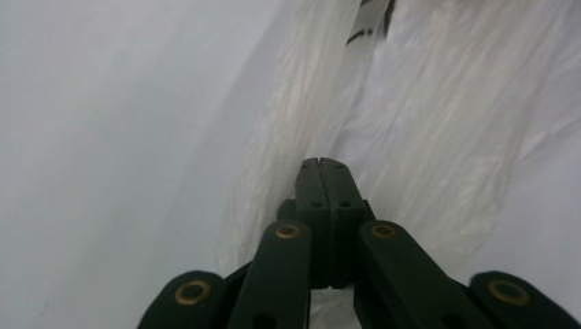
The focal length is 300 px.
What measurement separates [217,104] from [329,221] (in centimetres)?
8.7

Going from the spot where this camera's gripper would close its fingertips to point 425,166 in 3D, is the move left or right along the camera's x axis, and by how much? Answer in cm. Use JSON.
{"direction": "right", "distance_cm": 4.0}

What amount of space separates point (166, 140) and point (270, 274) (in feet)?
0.324

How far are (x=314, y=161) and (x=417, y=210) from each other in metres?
0.040

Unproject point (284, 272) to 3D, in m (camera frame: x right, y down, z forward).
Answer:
(-0.001, 0.021, 0.059)

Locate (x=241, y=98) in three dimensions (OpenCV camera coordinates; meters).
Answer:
(-0.023, -0.031, 0.140)

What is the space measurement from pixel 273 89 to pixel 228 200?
2.07 inches

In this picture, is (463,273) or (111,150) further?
(111,150)

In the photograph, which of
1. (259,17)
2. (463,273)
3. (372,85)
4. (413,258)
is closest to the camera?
(413,258)

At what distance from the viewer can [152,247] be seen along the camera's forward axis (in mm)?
121

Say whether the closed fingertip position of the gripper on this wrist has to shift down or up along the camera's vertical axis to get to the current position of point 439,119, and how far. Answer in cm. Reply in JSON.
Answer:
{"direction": "up", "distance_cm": 2.5}

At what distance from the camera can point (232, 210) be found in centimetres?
11.0

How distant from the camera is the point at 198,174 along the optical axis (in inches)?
5.10

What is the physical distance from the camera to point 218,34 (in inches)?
5.99

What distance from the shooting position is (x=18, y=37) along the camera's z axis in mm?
157

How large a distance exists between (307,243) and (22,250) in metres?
0.129

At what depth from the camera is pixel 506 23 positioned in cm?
12.8

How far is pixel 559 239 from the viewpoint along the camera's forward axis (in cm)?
11.4

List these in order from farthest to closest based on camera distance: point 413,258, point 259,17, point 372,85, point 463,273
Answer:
1. point 259,17
2. point 372,85
3. point 463,273
4. point 413,258

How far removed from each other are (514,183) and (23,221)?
196mm

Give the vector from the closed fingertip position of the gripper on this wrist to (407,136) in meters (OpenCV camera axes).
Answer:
(0.036, -0.018, 0.002)

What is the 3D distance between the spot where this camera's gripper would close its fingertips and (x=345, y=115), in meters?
0.030

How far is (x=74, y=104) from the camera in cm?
14.3

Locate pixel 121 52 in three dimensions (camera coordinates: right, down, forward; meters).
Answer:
(-0.087, -0.057, 0.151)

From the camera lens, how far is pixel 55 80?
14.8cm

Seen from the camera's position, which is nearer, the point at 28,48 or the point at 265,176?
the point at 265,176

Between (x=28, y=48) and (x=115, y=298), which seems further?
(x=28, y=48)
